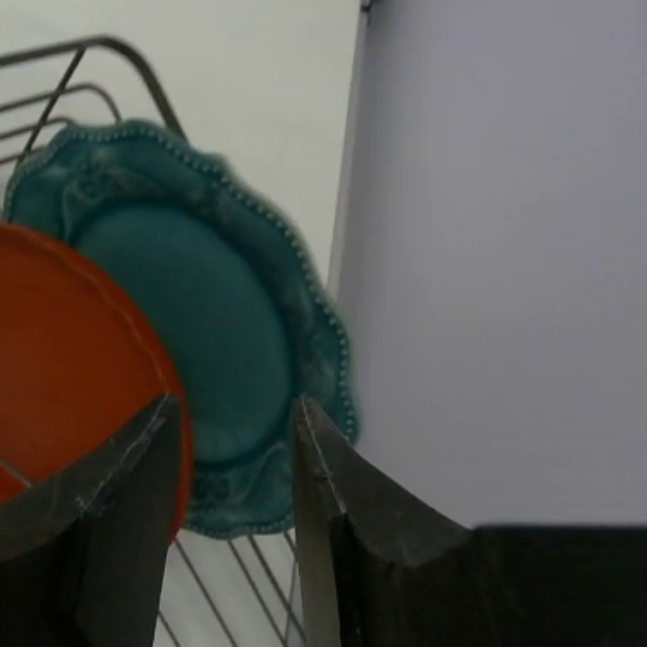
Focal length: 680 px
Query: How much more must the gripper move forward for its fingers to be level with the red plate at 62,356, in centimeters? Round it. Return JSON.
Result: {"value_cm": 10}
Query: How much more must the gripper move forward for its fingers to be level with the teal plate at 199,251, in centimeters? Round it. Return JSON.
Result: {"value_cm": 13}
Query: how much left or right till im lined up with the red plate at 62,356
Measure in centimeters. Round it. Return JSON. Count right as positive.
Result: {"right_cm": -8}
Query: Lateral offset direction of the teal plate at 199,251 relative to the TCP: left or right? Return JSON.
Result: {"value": "left"}
